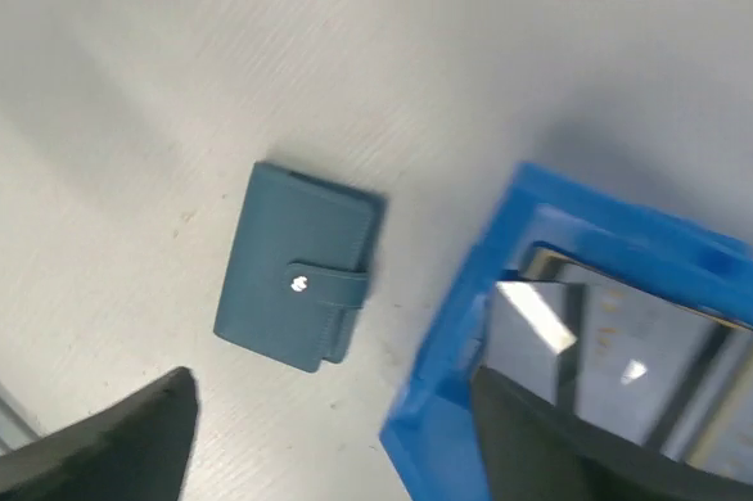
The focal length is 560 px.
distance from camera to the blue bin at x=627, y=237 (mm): 187
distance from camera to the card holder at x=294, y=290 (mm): 309
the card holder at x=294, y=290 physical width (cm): 8
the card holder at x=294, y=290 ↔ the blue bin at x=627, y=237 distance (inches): 7
